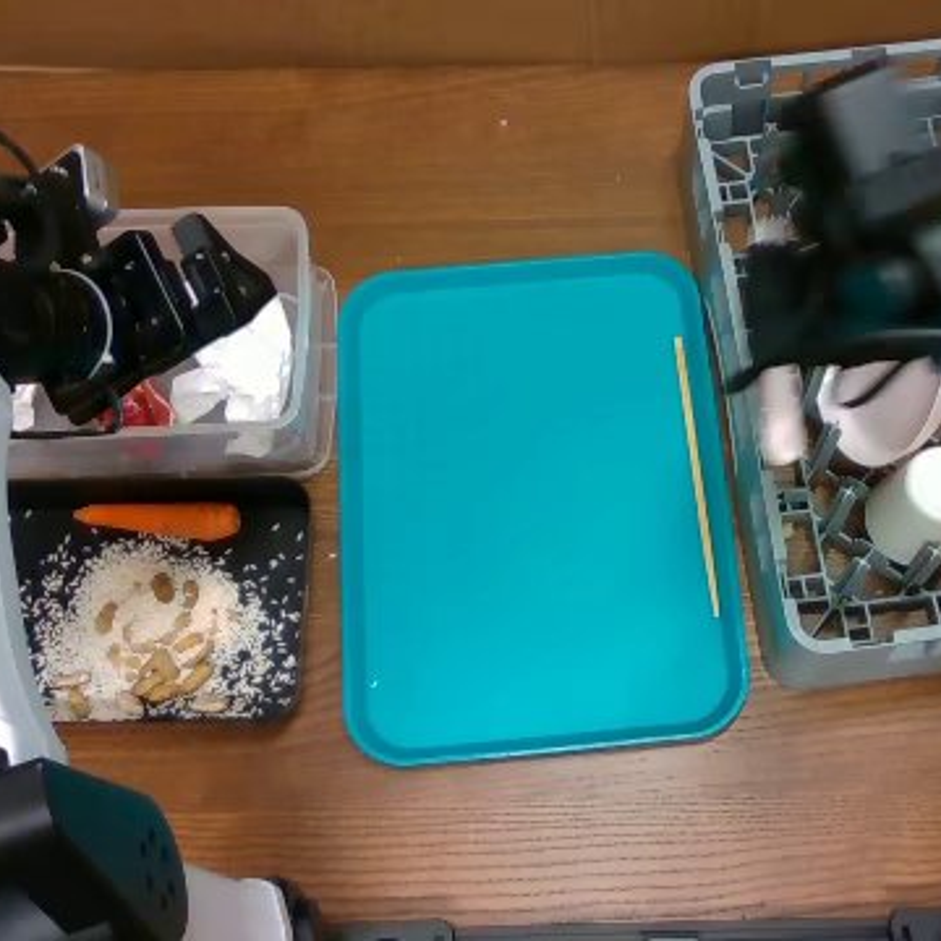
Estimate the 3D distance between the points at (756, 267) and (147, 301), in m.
0.328
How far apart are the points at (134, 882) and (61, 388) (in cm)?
32.4
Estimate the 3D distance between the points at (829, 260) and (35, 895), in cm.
45.0
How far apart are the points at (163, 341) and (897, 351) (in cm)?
40.2
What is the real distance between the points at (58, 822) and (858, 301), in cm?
37.1
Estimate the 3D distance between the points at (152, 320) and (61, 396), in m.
0.079
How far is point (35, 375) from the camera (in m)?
0.588
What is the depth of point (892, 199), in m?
0.542
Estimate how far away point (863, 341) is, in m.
0.621
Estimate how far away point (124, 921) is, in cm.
43.3
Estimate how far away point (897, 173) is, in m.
0.542
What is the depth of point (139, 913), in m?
0.439
